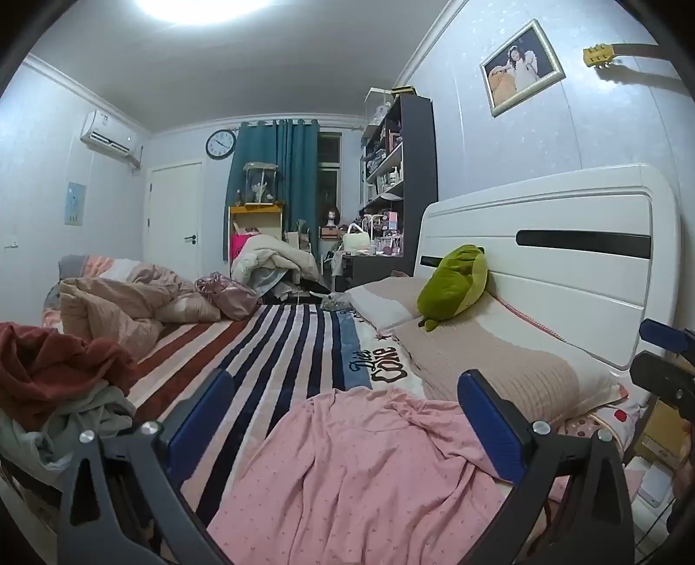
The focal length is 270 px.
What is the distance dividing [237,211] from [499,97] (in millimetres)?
2694

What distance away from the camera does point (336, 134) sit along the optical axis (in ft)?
9.75

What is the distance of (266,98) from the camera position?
2348 millimetres

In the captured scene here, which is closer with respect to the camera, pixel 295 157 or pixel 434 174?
pixel 434 174

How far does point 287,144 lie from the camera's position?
9.145ft

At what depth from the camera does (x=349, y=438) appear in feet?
1.37

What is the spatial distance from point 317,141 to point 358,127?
0.60 meters

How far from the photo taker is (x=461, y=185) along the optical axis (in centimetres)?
136.5

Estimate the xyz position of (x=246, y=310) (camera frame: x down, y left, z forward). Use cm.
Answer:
(8.2, 47.0, 119.3)

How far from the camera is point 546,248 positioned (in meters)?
0.66

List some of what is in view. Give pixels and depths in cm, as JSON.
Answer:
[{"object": "rumpled beige duvet", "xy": [126, 304], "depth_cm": 65.9}, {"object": "white headboard", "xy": [564, 260], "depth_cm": 57.9}, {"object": "green plush toy", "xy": [456, 282], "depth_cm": 80.8}, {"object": "pink dotted garment", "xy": [369, 460], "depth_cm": 35.5}, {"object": "striped bed", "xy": [269, 347], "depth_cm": 87.6}]

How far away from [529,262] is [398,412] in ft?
2.14

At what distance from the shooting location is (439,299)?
2.664 feet

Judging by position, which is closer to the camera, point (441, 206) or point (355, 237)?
point (441, 206)

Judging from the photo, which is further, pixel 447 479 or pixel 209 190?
pixel 209 190

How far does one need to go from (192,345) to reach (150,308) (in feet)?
0.78

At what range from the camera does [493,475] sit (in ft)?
0.91

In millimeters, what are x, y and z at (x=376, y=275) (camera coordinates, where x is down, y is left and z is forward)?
(-111, -194, 1687)
